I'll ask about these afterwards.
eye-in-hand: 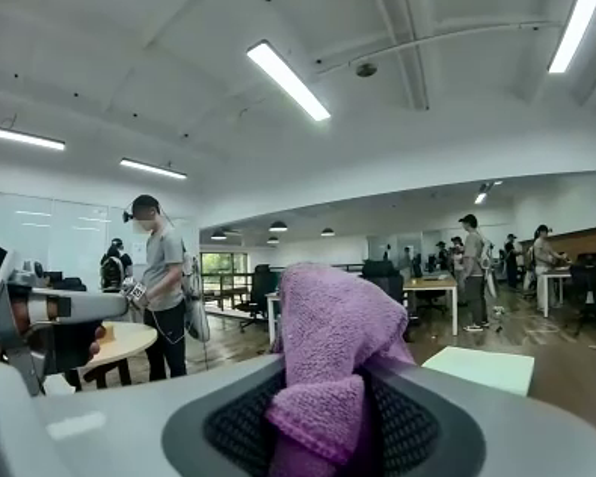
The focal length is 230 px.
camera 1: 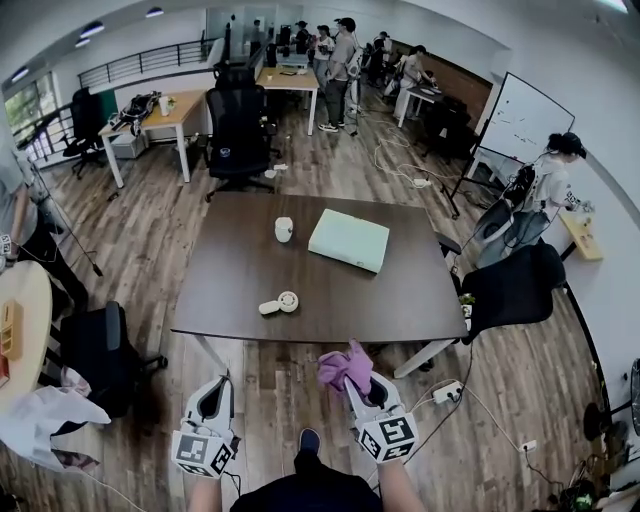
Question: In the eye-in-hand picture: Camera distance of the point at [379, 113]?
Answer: 3.32 metres

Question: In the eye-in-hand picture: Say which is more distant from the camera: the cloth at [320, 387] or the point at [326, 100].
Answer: The point at [326, 100]

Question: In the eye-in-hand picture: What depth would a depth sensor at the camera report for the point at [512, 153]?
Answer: 2.17 metres

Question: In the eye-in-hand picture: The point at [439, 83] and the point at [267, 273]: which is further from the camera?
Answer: The point at [267, 273]

